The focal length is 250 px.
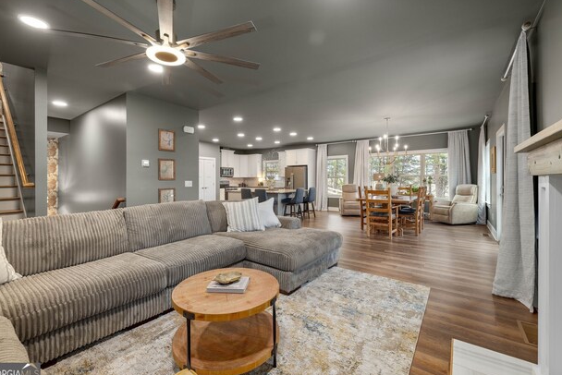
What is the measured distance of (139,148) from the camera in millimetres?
4296

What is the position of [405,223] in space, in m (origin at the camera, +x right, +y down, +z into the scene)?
(2.87, 0.82, 5.83)

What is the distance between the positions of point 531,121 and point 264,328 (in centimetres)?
314

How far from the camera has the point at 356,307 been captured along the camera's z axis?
7.44 feet

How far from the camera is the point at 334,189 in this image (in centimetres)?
960

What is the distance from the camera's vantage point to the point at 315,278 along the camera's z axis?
2.89 metres

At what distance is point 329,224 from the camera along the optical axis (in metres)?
6.55

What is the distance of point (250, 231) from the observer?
10.7ft

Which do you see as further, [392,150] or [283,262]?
[392,150]

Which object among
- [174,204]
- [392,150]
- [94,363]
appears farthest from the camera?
[392,150]

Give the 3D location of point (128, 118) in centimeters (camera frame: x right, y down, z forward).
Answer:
(-259, -117, 417)

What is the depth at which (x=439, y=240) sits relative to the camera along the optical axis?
475 cm

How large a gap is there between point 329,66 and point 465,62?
1.69 meters

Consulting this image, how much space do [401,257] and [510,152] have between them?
1912mm

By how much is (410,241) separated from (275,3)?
14.5 feet

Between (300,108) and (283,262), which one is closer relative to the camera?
(283,262)

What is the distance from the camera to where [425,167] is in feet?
25.4

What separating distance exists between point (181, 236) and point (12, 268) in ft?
4.43

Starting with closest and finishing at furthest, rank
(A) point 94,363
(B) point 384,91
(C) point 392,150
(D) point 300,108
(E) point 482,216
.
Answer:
(A) point 94,363 < (B) point 384,91 < (D) point 300,108 < (E) point 482,216 < (C) point 392,150

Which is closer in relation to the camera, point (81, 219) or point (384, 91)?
point (81, 219)

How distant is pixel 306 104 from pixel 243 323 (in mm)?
4066

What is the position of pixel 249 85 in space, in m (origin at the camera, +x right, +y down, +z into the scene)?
(-0.50, -1.59, 3.86)

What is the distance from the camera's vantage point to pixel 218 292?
1593 mm
